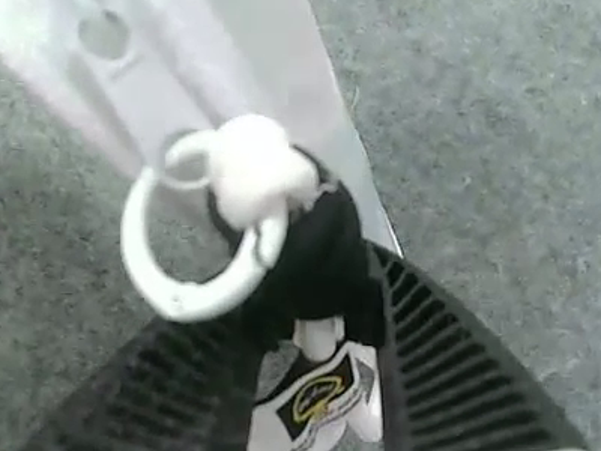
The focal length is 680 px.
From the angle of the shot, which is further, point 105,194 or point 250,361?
point 105,194

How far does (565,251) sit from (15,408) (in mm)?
232

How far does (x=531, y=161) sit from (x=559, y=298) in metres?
0.063

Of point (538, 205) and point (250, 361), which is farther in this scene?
point (538, 205)

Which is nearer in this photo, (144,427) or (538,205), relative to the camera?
(144,427)

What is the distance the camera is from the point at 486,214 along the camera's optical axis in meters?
0.302

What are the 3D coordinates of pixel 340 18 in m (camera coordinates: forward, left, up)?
(0.318, -0.019, 0.098)

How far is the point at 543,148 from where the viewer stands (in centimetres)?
31.3

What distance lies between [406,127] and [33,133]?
0.524 feet

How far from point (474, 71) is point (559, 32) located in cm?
5.3

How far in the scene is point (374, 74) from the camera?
31.3cm

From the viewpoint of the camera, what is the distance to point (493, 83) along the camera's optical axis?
1.043 ft

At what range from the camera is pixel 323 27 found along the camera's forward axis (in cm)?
31.6

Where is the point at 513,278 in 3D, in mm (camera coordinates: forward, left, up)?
(297, -93, -24)

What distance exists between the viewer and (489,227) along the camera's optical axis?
0.301 m

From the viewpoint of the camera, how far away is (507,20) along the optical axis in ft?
1.073

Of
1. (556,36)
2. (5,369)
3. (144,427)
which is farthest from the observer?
(556,36)

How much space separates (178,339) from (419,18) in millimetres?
255

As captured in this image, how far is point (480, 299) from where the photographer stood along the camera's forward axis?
0.293 meters

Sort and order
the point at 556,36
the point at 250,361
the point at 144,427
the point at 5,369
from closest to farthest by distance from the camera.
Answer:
the point at 144,427
the point at 250,361
the point at 5,369
the point at 556,36

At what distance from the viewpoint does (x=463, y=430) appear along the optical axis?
9.0cm

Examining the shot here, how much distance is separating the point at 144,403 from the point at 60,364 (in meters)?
0.191

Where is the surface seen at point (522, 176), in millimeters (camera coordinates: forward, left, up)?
(308, -102, 22)
